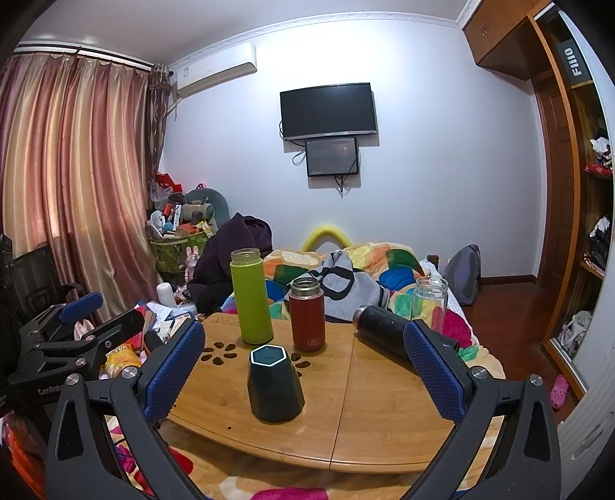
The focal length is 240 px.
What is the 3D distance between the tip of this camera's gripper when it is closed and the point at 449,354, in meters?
0.078

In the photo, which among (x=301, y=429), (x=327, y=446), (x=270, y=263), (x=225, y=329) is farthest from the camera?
(x=270, y=263)

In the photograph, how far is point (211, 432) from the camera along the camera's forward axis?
0.739 feet

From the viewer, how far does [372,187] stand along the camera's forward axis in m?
1.771

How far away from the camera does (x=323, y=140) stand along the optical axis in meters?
1.683

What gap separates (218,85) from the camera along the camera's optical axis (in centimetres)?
176.3

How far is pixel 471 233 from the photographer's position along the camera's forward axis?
5.418 feet

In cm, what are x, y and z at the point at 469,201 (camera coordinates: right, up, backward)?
(139.0, 45.0, -158.7)

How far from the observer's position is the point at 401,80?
1416 mm

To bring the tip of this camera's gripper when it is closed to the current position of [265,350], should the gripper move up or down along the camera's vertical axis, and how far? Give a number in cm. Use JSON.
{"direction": "down", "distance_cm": 8.1}

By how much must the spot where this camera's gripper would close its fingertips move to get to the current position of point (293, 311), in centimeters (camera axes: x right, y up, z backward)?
(-1.5, -5.9, -27.0)

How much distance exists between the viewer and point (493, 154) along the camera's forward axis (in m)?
1.398

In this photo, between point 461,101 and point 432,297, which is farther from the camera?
point 461,101

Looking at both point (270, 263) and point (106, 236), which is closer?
point (270, 263)

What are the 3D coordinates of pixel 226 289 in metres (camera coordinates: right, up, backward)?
(-0.317, -0.140, -0.960)

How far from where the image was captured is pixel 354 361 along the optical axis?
36.7 centimetres

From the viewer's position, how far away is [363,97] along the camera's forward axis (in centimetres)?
150.1

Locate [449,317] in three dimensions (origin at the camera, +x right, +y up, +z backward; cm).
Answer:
(43.1, -17.9, -58.2)

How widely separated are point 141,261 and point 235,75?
1886mm

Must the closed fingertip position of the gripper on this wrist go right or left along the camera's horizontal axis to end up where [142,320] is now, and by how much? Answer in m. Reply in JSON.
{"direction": "left", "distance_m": 0.119}

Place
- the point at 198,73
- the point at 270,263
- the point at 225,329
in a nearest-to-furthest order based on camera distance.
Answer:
the point at 225,329, the point at 270,263, the point at 198,73

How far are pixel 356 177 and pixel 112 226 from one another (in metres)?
2.013

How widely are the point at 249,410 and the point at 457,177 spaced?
2043 millimetres

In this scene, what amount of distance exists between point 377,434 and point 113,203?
2.131 metres

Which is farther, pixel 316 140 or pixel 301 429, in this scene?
pixel 316 140

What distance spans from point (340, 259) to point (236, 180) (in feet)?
5.072

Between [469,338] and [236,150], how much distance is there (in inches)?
83.17
